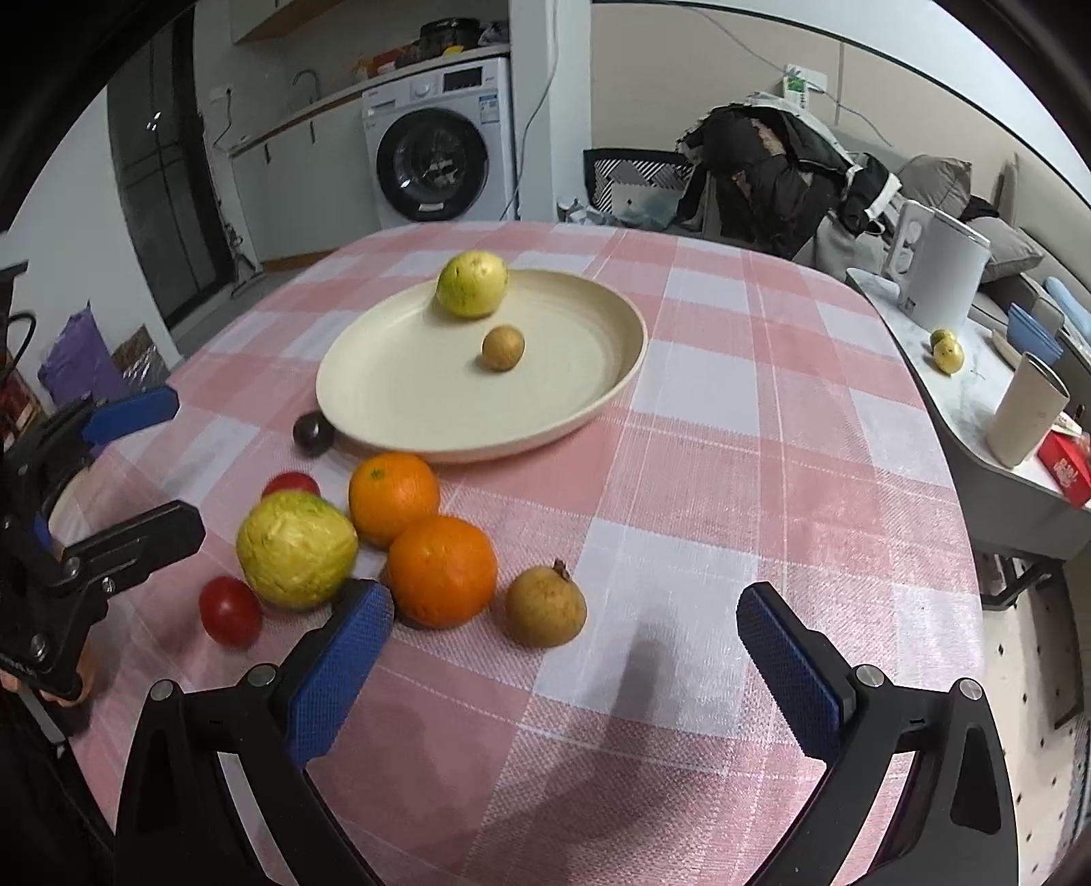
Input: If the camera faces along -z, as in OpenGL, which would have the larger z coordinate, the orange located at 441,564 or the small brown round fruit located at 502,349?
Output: the orange
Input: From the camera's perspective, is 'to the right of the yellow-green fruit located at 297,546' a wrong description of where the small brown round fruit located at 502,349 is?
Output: no
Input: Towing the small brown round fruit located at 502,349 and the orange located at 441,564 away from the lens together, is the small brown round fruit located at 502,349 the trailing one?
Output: no
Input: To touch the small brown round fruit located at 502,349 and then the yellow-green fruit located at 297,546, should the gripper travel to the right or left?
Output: left
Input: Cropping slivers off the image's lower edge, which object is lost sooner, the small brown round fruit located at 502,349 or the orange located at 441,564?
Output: the orange
